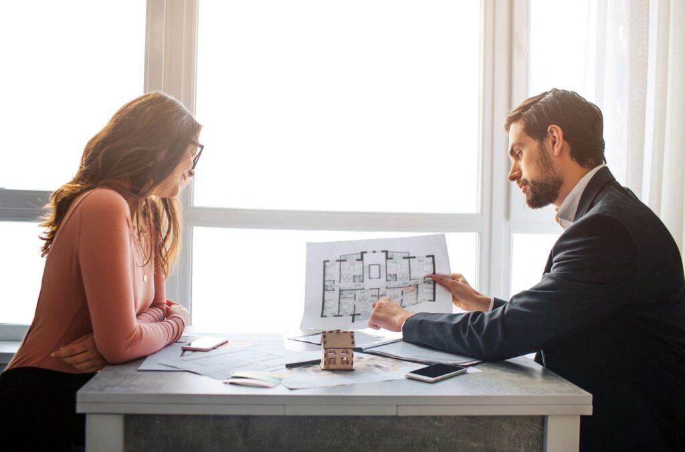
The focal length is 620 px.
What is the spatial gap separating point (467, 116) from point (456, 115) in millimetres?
47

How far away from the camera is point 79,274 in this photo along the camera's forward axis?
4.25 ft

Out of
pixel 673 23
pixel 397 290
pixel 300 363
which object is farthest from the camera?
pixel 673 23

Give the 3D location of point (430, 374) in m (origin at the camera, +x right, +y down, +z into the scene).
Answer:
(0.17, 0.29, 1.21)

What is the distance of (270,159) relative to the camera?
244cm

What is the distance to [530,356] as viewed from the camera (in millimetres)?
2387

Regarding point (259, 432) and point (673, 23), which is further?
point (673, 23)

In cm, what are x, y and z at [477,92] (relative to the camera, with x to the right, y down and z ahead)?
(55, -54, 254)

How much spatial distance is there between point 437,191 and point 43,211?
152 cm

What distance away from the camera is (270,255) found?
2.46 meters

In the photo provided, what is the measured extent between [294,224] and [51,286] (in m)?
1.21

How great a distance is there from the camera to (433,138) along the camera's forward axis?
250 cm

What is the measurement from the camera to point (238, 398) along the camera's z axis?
1047 mm

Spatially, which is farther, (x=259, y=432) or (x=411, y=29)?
(x=411, y=29)

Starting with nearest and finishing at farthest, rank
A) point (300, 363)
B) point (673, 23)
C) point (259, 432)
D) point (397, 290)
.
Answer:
point (259, 432) → point (300, 363) → point (397, 290) → point (673, 23)

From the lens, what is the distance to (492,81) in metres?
2.52

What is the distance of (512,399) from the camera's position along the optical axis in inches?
43.2

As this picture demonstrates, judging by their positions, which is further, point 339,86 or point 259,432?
point 339,86

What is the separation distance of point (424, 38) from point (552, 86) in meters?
0.55

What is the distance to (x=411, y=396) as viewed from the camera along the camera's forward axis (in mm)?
1074

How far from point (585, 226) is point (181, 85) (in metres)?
1.65

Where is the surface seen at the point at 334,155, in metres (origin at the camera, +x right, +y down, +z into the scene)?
(-0.03, -0.28, 2.46)

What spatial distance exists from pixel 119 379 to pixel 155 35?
1635 mm
